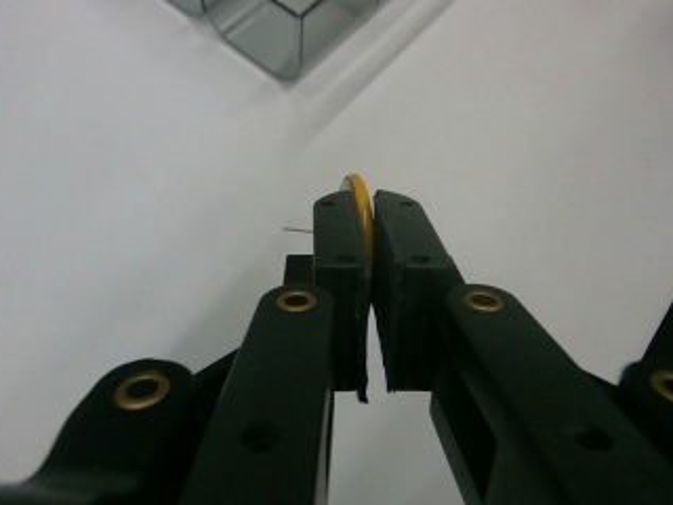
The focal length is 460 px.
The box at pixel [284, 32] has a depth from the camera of 19.2 cm.
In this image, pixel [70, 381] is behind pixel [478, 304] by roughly 8.8 cm.
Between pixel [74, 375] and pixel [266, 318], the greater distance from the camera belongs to pixel [74, 375].
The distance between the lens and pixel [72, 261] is 18.3 cm.
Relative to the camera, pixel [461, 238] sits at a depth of 20.1 cm.
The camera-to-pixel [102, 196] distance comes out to 19.5 cm.
